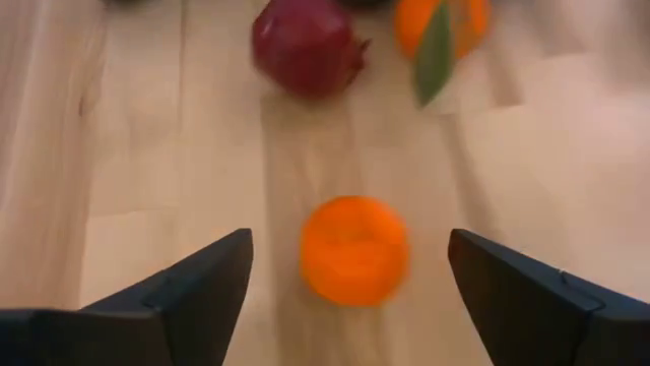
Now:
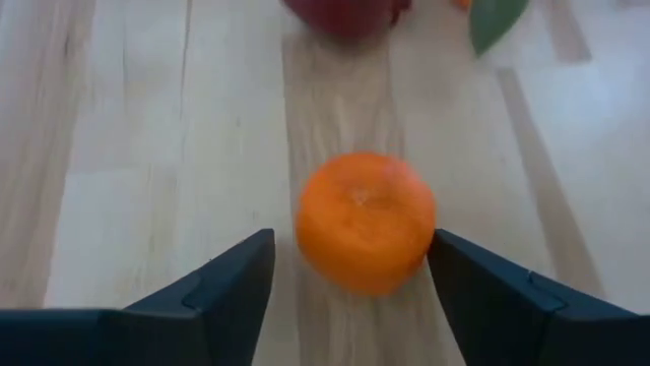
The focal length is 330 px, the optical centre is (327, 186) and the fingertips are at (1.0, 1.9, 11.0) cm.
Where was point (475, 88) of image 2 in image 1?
[422, 133]
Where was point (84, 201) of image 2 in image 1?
[104, 241]
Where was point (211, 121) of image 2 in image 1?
[203, 169]
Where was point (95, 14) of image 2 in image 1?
[104, 77]
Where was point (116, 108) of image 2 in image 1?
[125, 160]
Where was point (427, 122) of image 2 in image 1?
[382, 165]
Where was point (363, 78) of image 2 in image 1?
[328, 129]
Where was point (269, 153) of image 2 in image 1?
[252, 195]
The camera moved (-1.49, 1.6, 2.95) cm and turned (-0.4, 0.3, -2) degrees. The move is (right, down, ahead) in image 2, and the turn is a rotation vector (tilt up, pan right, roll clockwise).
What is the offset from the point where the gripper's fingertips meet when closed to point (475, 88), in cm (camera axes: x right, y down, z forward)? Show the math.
Same point in image 1: (422, 133)
Lens distortion: small
Corrected for the turn = (422, 133) rotated by (0.4, -0.3, 2) degrees = (422, 134)
Parallax in x = 422 − 475 = -53 px
Pixels from centre = 422 − 327 = 95 px
Depth = (focal length × move right − pixels from centre × move ahead) / parallax = (330 × (-1.49) − 95 × 2.95) / (-53) = (-491.7 − 280.25) / (-53) = -771.95 / (-53) = 14.6 cm
Right of the camera = (x − centre x) × depth / focal length = (475 − 327) × 14.6 / 330 = 6.5 cm
Down from the camera = (y − centre y) × depth / focal length = (88 − 186) × 14.6 / 330 = -4.3 cm
From the fingertips = (right, down, depth) − fingertips = (6.5, -4.3, 14.6) − (1.0, 1.9, 11.0) = (5.5, -6.2, 3.6) cm
Would the fingertips close on that exact spot? no
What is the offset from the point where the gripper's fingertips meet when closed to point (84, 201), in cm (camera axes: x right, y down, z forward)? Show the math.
Same point in image 1: (104, 241)
Lens distortion: small
Corrected for the turn = (104, 241) rotated by (0.4, -0.3, 2) degrees = (100, 231)
Parallax in y = 231 − 201 = 30 px
Pixels from centre = 231 − 186 = 45 px
Depth = (focal length × move down − pixels from centre × move ahead) / parallax = (330 × 1.6 − 45 × 2.95) / 30 = (528 − 132.75) / 30 = 395.25 / 30 = 13.2 cm
Right of the camera = (x − centre x) × depth / focal length = (84 − 327) × 13.2 / 330 = -9.7 cm
Down from the camera = (y − centre y) × depth / focal length = (201 − 186) × 13.2 / 330 = 0.6 cm
From the fingertips = (right, down, depth) − fingertips = (-9.7, 0.6, 13.2) − (1.0, 1.9, 11.0) = (-10.7, -1.3, 2.2) cm
Would the fingertips close on that exact spot? no
